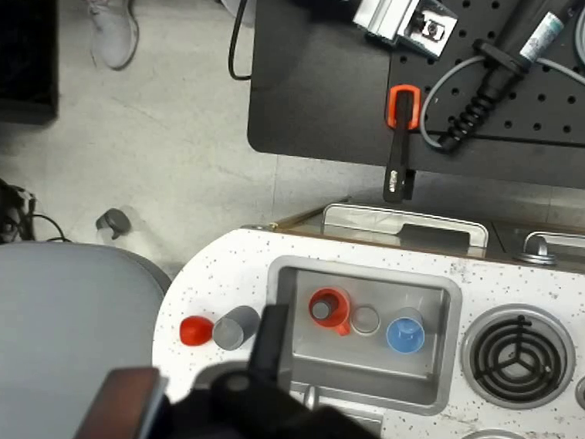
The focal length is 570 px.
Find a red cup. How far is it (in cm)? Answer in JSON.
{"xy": [342, 308], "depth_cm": 74.7}
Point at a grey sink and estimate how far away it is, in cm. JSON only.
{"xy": [358, 372], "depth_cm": 79.7}
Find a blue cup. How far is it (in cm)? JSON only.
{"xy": [405, 335], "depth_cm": 71.0}
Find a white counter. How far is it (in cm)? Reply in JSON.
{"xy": [505, 284], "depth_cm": 68.0}
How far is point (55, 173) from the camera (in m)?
1.478
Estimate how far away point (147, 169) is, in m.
1.411
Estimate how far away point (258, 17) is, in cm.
58.4
